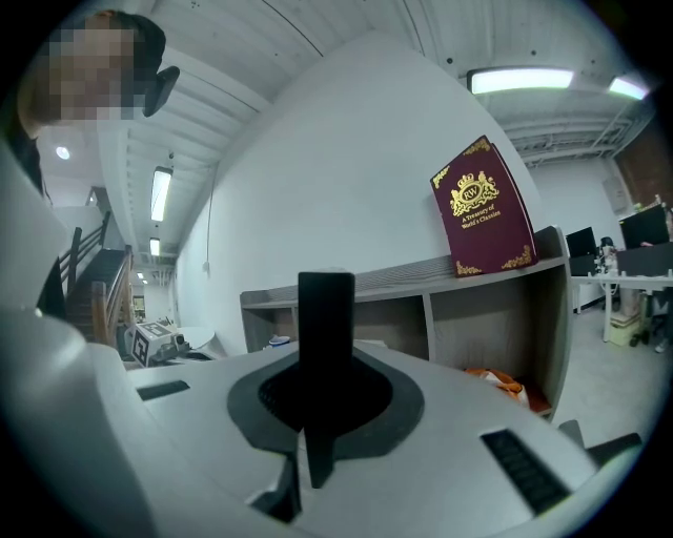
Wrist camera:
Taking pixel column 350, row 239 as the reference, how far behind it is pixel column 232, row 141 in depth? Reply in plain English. 78 centimetres more distance.
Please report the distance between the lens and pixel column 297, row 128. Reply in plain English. It's 65 centimetres away.
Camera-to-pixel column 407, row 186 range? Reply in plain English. That's 38 centimetres.
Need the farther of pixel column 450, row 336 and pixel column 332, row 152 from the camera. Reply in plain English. Pixel column 332, row 152 is more distant.
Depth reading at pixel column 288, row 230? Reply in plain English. It's 62 centimetres away.
